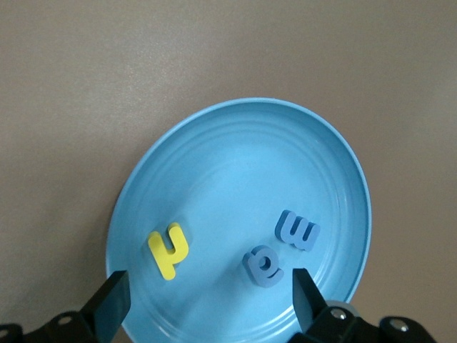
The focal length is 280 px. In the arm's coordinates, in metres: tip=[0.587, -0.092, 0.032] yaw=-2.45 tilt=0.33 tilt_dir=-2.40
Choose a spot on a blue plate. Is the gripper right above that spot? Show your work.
Blue plate: pixel (214, 186)
Where the gripper would land: (198, 251)
Offset right in the image ≈ 0.013 m
Offset up in the image ≈ 0.047 m
Image right, in the arm's axes = (cos(yaw), sin(yaw)) = (cos(-2.45), sin(-2.45)) = (-0.770, -0.638)
Image up, in the arm's axes = (-sin(yaw), cos(yaw)) = (0.638, -0.770)
Move = offset right × image right + offset up × image up = 0.013 × (-0.770, -0.638) + 0.047 × (0.638, -0.770) = (0.020, -0.044) m
New position = tip + move = (0.587, -0.092) + (0.020, -0.044) = (0.607, -0.136) m
Distance to move = √(0.020² + (-0.044)²) = 0.048 m
Lined up (within 0.02 m)? 0.048 ≥ 0.02, so no
